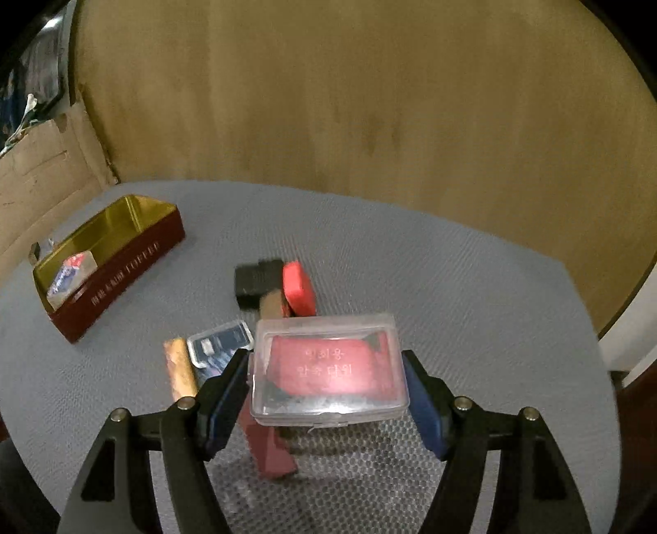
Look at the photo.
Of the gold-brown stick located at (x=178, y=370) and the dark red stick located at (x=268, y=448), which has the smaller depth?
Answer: The dark red stick is the nearer one.
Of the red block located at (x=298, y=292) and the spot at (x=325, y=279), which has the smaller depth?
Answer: The red block located at (x=298, y=292) is the nearer one.
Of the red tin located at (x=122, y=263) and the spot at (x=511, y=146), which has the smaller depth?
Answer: The red tin located at (x=122, y=263) is the nearer one.
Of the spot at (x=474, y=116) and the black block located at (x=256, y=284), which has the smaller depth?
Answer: The black block located at (x=256, y=284) is the nearer one.
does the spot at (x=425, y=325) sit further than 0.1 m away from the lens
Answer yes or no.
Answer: Yes
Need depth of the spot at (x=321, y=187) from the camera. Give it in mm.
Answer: Close to 430 mm.
